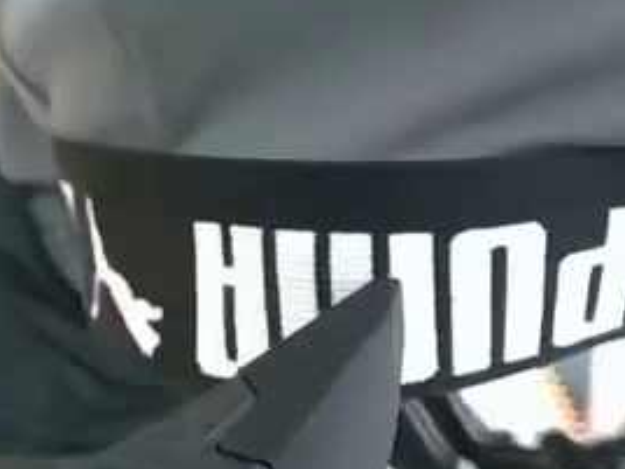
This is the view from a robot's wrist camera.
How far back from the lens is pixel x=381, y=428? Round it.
10 centimetres

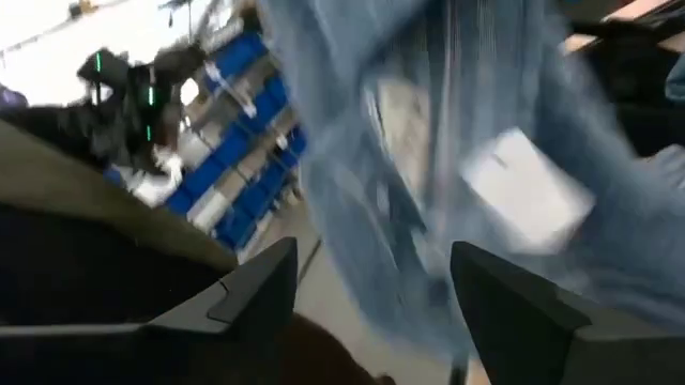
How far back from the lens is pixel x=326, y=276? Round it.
222 centimetres

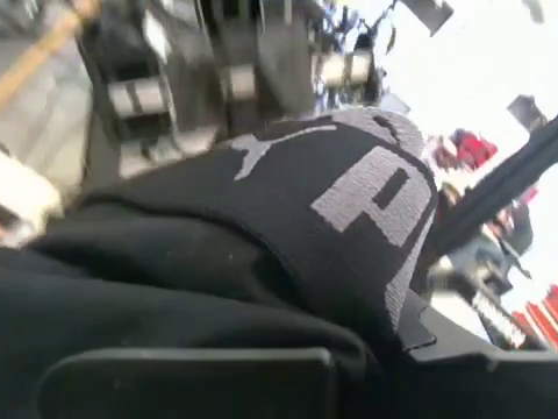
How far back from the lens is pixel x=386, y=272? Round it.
7 centimetres

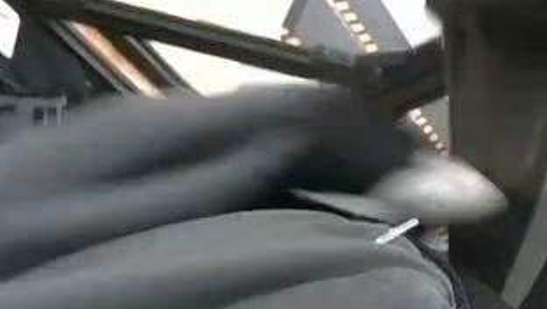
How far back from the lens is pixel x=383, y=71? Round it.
47 centimetres

